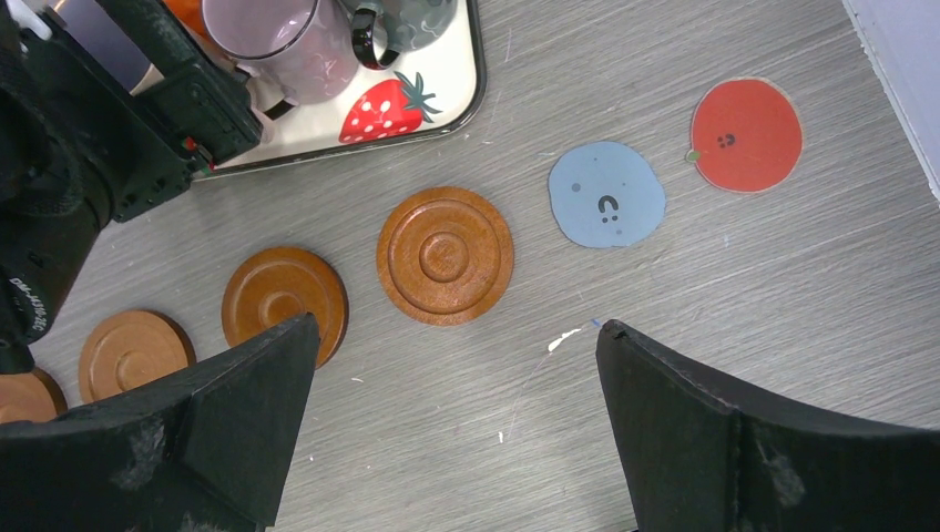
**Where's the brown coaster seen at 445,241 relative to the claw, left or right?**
Left!

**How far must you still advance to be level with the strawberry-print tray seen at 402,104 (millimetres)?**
I'd say 278 mm.

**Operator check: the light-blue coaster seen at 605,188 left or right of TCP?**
Confirmed: right.

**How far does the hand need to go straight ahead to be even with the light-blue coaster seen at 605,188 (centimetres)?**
20.4 cm along the approach axis.

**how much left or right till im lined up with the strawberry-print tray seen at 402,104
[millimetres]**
47 mm to the left or so.

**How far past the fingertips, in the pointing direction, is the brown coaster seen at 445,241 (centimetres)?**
About 18.2 cm.

